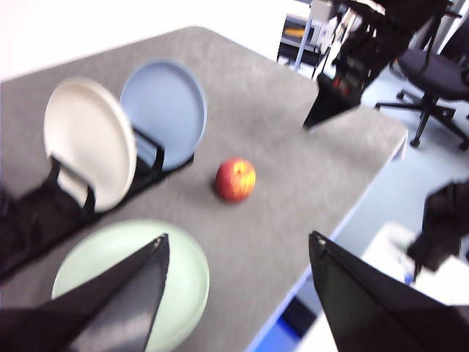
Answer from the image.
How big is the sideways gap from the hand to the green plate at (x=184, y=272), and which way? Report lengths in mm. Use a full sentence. The lateral move that lines the hand up with the green plate at (x=184, y=272) is 81 mm to the left.
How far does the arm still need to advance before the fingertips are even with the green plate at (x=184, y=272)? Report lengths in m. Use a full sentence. Ignoring sideways offset, the green plate at (x=184, y=272) is ahead of the fingertips along the tool axis by 0.292 m.
